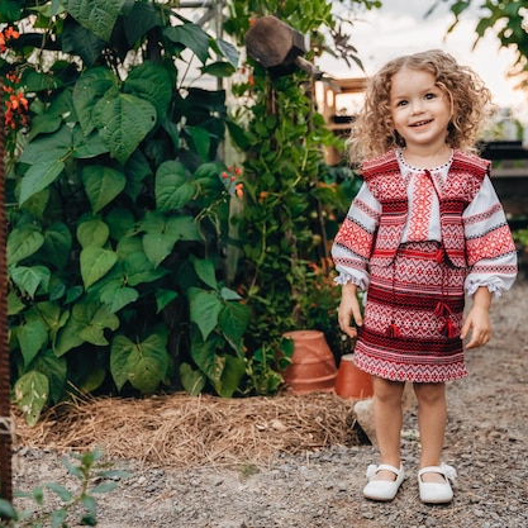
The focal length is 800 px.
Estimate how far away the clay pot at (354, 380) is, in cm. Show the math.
Edge pixels: (352, 354), (352, 400)
Real size ≈ 16.5 cm
Apparent size = 400 - 354 = 46 px
Depth = focal length · real size / apparent size = 800 · 16.5 / 46 = 287.0 cm
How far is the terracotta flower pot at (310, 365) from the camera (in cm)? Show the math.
Edge pixels: (310, 329), (310, 393)
Real size ≈ 23.4 cm
Apparent size = 393 - 329 = 64 px
Depth = focal length · real size / apparent size = 800 · 23.4 / 64 = 292.5 cm
